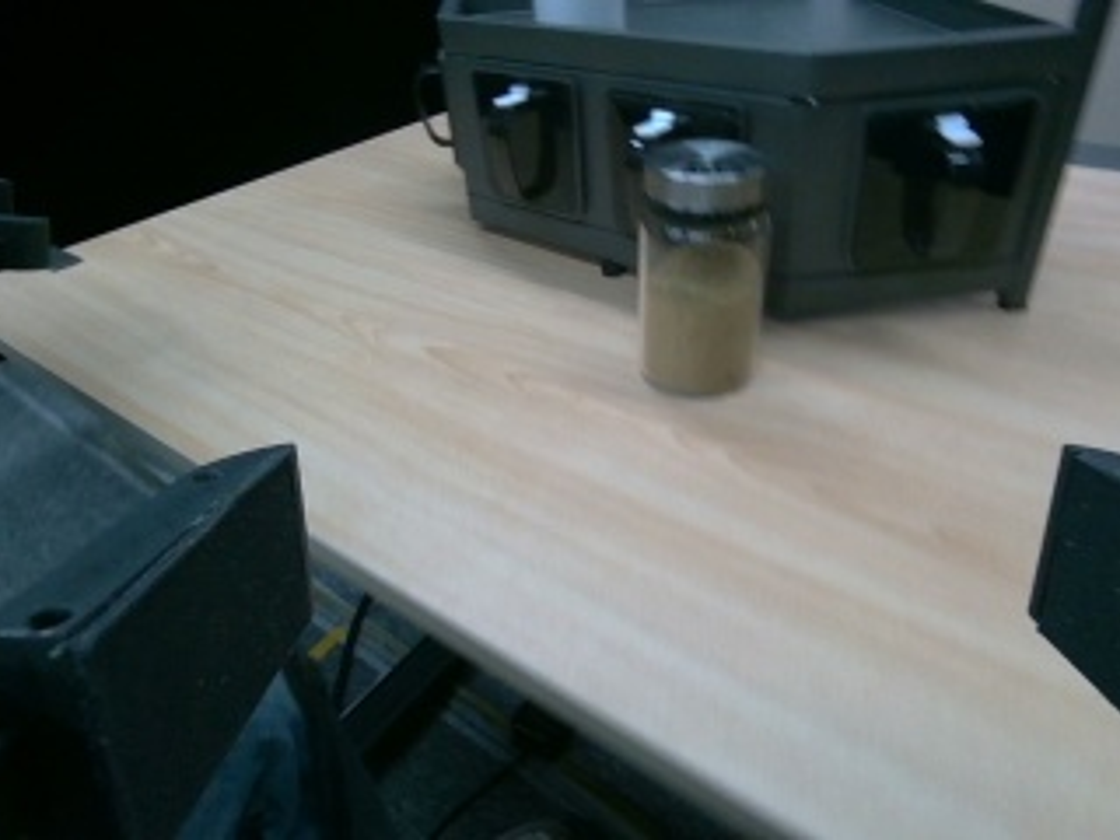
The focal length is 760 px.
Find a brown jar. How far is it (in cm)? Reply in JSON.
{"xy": [701, 267], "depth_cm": 34.3}
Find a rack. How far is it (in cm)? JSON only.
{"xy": [806, 106], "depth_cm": 34.8}
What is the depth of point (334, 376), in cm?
40.2
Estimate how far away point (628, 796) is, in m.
0.84
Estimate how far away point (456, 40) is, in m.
0.47
